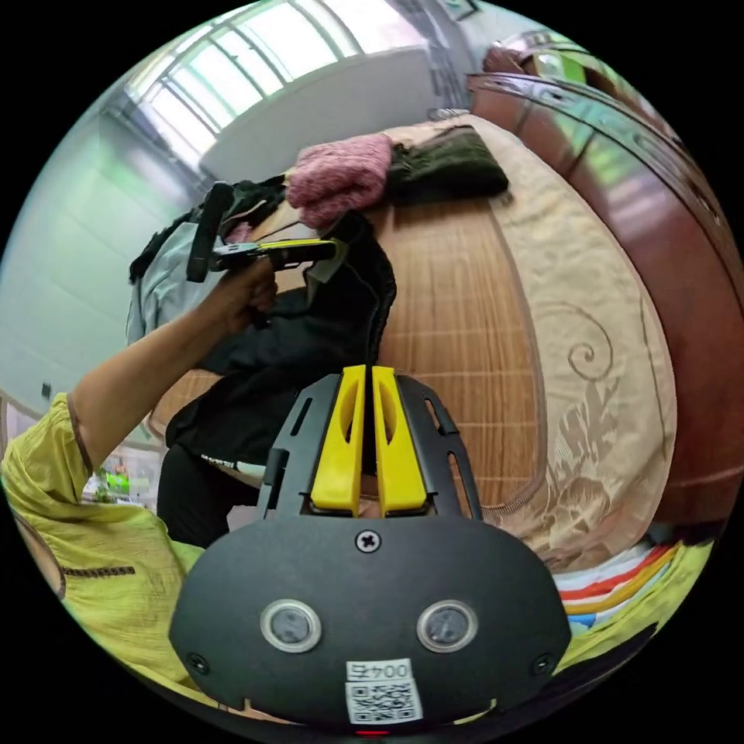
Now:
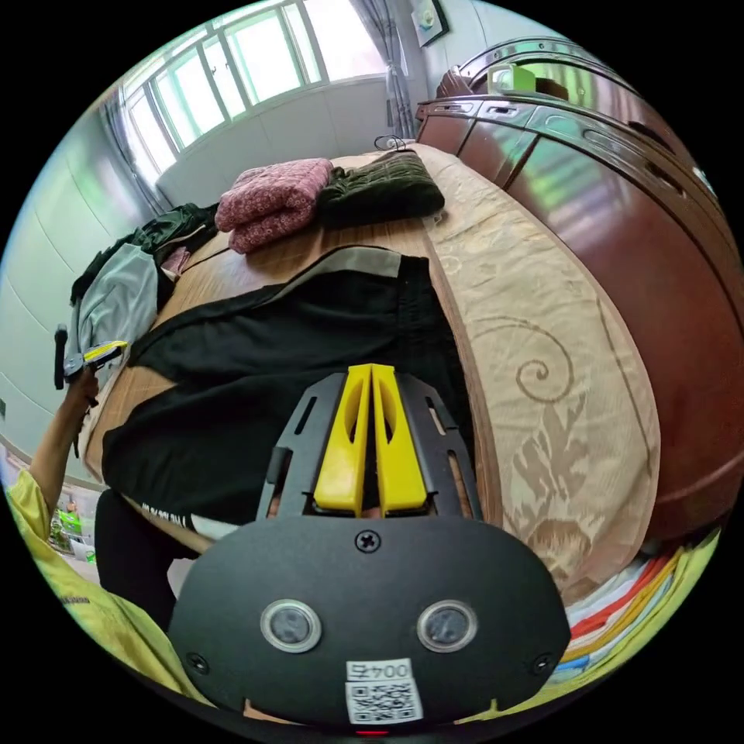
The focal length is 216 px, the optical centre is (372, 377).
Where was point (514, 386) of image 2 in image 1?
[566, 363]
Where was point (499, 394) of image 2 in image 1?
[553, 368]
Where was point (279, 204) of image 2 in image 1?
[350, 182]
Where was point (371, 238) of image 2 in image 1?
[441, 216]
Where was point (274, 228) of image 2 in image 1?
[346, 204]
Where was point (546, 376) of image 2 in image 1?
[592, 358]
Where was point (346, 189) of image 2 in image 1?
[414, 168]
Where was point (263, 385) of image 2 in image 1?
[358, 347]
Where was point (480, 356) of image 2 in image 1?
[541, 334]
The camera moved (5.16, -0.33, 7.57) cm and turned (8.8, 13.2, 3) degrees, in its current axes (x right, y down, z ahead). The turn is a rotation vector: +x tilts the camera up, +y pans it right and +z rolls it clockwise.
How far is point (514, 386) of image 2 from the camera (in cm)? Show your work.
Same point in image 1: (566, 363)
Lens distortion: too large to triangulate
Depth by eye ≈ 25.5 cm
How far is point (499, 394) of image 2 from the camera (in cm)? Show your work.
Same point in image 1: (553, 368)
Lens distortion: too large to triangulate
Depth by eye ≈ 26.1 cm
